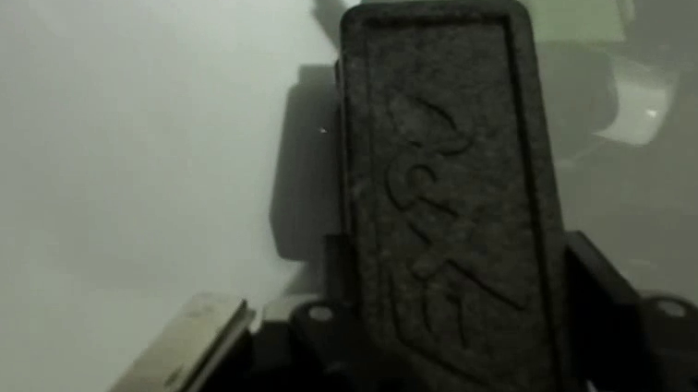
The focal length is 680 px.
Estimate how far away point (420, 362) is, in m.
0.143
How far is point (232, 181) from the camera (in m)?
0.209
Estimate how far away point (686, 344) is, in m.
0.110
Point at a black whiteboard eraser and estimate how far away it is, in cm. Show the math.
Position in the image: (445, 197)
Edge pixels: (345, 229), (557, 198)
Size in pixels = sqrt((557 - 345)**2 + (229 - 198)**2) = 214 px
Physical size ~ 4.9 cm
Depth = focal length * physical size / size in pixels = 680 * 4.9 / 214 = 15.6 cm
